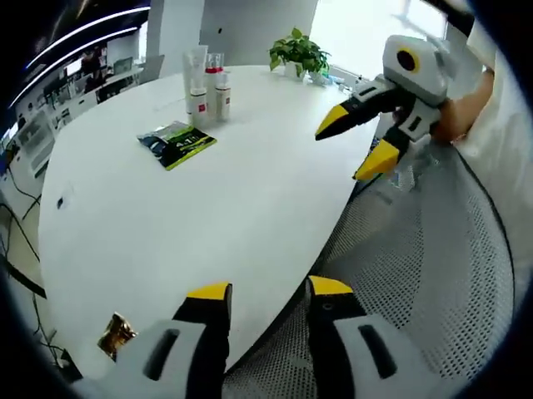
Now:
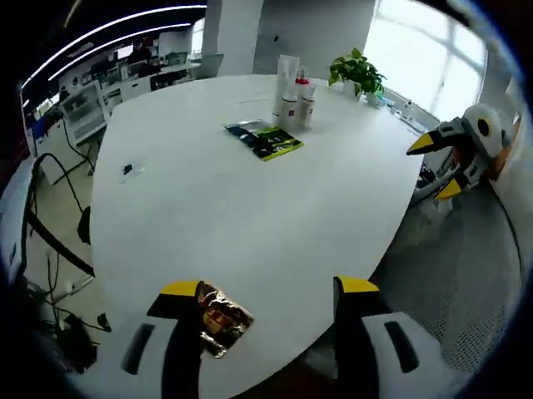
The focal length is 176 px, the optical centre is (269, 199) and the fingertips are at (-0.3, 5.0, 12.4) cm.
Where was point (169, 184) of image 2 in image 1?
[88, 212]
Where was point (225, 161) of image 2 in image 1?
[133, 178]
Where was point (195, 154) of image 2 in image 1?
[110, 175]
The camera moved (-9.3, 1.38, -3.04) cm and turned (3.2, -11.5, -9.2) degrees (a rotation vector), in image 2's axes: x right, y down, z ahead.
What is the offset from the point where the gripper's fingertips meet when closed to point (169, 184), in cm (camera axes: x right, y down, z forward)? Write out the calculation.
Same point in image 1: (88, 212)
Lens distortion: too large to triangulate
Depth by eye ≈ 24.8 cm
Right of the camera ≈ -16.0 cm
Down from the camera ≈ -2.3 cm
Offset = (right, down, depth) - fingertips = (-16.0, -2.3, 24.8) - (-0.3, 5.0, 12.4) = (-15.7, -7.3, 12.4) cm
Between the fingers? no
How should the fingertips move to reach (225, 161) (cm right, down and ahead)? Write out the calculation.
Same point in image 1: (133, 178)
Lens distortion: too large to triangulate
Depth by eye ≈ 29.8 cm
Right of the camera ≈ -7.8 cm
Down from the camera ≈ -6.7 cm
Offset = (right, down, depth) - fingertips = (-7.8, -6.7, 29.8) - (-0.3, 5.0, 12.4) = (-7.5, -11.7, 17.4) cm
Between the fingers? no
